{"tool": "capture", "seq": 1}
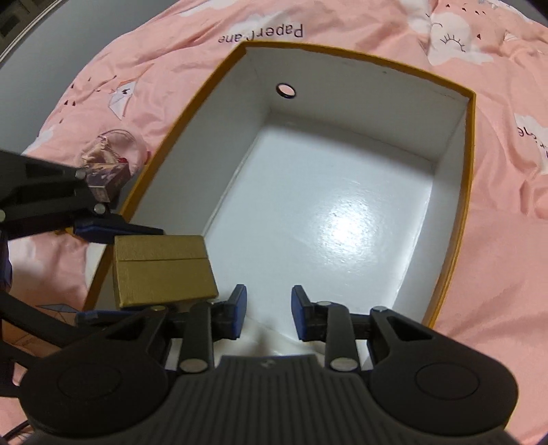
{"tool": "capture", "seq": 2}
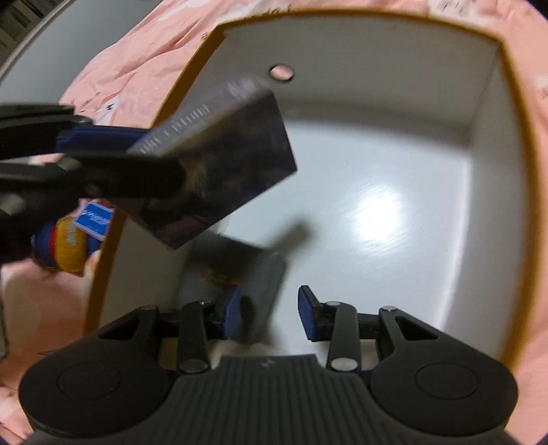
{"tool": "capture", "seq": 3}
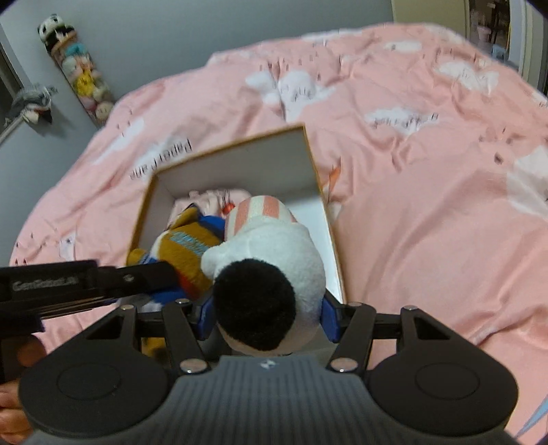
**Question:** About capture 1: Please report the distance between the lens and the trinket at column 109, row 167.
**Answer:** roughly 27.1 centimeters

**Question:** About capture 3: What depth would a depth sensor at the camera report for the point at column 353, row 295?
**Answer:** roughly 23.7 centimeters

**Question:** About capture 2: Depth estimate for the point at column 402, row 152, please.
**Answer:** roughly 18.6 centimeters

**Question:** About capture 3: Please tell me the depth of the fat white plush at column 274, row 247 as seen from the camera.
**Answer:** roughly 11.0 centimeters

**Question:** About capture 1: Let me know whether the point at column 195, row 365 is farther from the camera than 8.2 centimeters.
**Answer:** no

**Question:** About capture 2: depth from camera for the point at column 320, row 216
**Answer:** roughly 19.3 centimeters

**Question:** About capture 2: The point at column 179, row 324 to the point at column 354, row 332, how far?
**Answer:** roughly 5.8 centimeters

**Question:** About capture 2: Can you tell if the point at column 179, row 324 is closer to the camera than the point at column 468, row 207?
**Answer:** yes

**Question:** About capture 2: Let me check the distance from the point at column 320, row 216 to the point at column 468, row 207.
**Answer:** roughly 12.1 centimeters

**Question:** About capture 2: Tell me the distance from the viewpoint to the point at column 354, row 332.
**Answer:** roughly 7.5 centimeters

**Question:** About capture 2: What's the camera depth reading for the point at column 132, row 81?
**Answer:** roughly 34.3 centimeters

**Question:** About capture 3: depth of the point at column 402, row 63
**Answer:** roughly 54.0 centimeters

